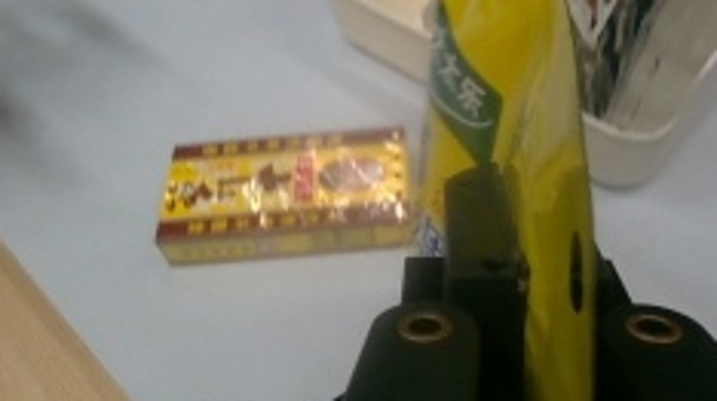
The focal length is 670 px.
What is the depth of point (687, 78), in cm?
28.0
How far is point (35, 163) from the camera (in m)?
0.376
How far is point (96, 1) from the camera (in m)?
0.461
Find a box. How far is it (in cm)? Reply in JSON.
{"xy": [298, 194], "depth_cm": 32.1}
